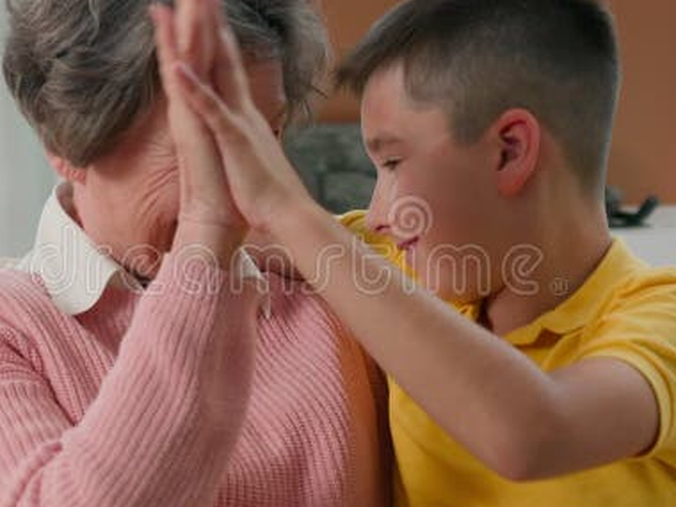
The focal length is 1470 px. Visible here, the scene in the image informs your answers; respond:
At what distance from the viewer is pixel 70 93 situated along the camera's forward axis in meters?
1.37

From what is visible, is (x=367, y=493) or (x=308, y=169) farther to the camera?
(x=308, y=169)

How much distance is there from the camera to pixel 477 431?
1150mm

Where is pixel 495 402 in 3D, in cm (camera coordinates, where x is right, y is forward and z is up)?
(12, 114, -12)

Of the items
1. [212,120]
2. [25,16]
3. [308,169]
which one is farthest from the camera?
[308,169]

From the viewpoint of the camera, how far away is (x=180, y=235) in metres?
1.18

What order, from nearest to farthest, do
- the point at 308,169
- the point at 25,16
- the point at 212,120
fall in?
the point at 212,120 → the point at 25,16 → the point at 308,169

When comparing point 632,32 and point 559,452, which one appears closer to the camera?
point 559,452

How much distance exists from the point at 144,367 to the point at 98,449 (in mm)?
73

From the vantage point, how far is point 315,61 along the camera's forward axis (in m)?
1.50

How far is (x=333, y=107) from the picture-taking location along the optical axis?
3487 millimetres

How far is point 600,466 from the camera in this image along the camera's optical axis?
130cm

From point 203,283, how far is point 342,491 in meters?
0.33

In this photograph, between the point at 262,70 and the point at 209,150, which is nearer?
the point at 209,150

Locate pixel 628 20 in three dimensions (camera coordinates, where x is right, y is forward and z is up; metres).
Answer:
(0.70, 3.58, 0.57)

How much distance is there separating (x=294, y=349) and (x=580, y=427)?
0.39 metres

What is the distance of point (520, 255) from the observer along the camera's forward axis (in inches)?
57.0

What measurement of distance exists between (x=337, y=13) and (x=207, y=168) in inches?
94.6

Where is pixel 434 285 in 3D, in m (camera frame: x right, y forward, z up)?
(0.10, 1.45, -0.03)

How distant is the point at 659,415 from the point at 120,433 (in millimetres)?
458

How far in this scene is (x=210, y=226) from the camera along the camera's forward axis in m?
1.17

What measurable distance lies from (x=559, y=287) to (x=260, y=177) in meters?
0.44

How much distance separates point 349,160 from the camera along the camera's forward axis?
3.29 meters
